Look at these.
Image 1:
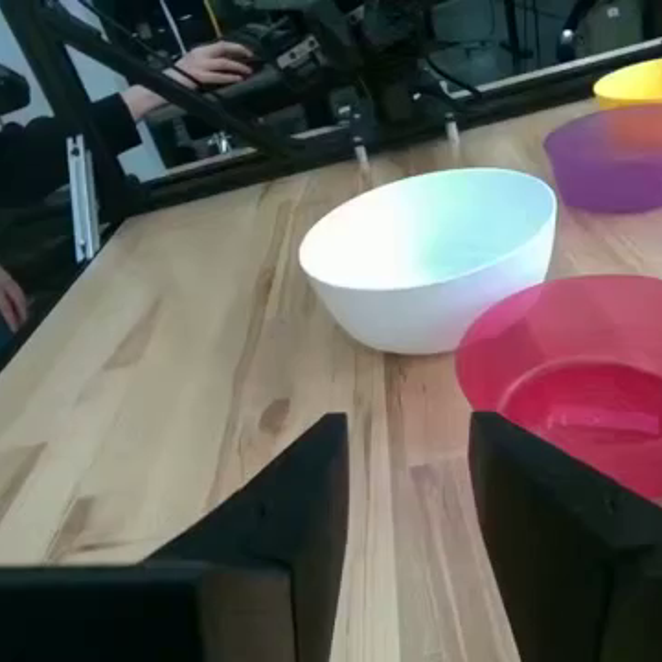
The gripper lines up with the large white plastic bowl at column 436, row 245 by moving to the right.
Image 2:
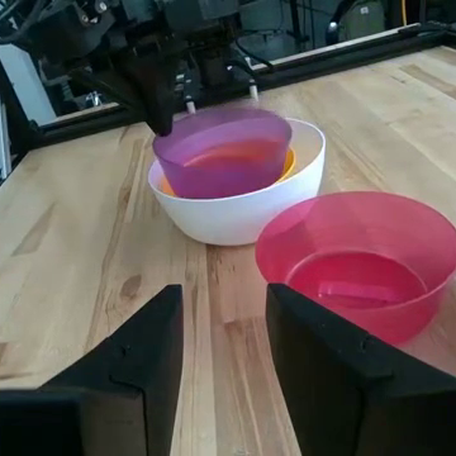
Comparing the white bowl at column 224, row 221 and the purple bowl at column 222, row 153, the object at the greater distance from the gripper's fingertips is the purple bowl.
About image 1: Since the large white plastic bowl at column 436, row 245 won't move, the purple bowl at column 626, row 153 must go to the left in the image to meet it.
